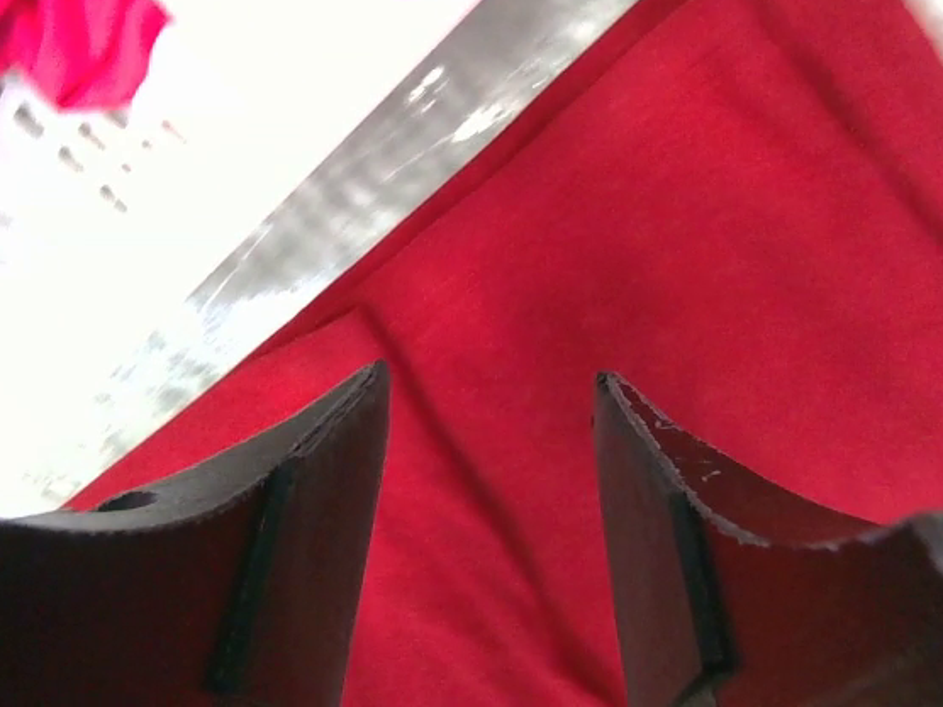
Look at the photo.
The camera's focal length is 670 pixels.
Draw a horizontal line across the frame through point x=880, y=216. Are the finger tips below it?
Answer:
Yes
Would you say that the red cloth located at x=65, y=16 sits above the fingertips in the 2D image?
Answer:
Yes
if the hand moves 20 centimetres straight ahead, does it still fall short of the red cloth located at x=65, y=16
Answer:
No
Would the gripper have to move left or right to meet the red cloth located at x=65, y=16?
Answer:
Left
